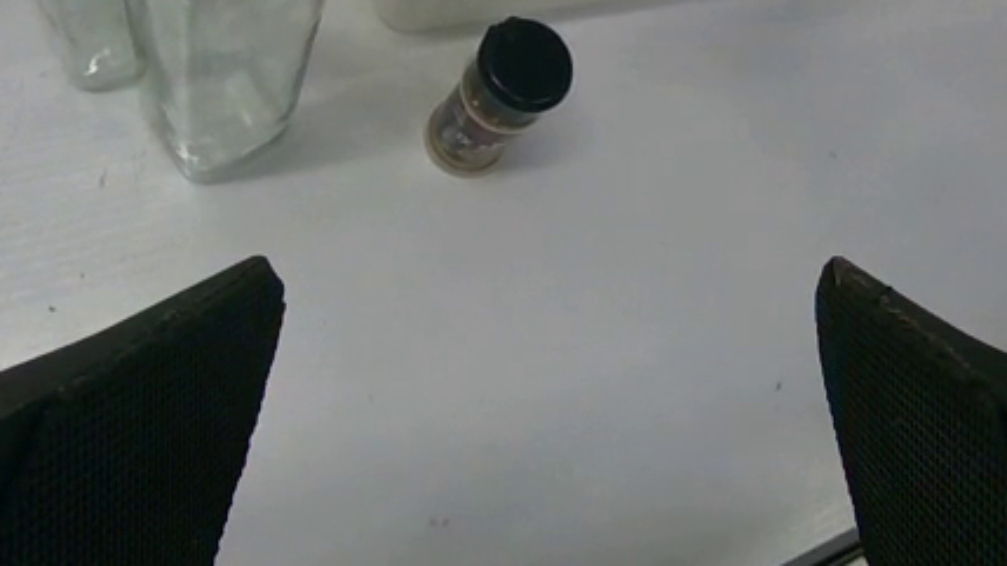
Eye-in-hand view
the small jar at (519, 76) width (real) = 0.04 m.
the small jar at (519, 76) depth (from camera) = 0.37 m.
